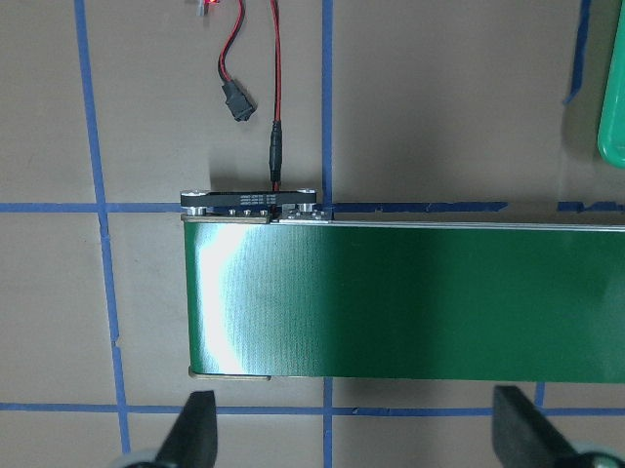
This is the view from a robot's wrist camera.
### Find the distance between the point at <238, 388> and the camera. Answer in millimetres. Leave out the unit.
523

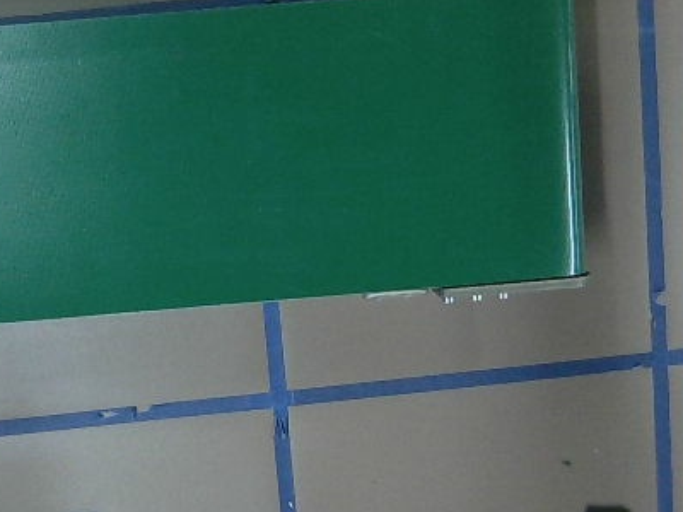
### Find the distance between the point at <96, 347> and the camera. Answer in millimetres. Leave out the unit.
474

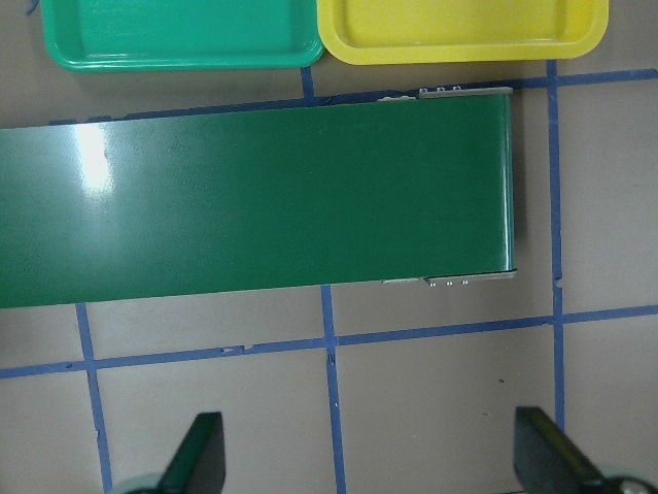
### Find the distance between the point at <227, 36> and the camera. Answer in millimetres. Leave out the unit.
450

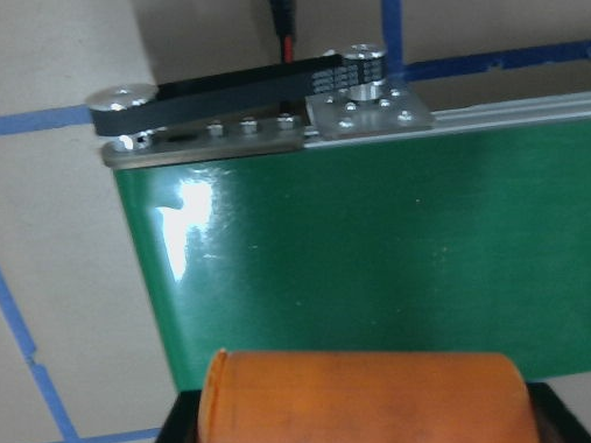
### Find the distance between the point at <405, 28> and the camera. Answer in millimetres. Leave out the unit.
266

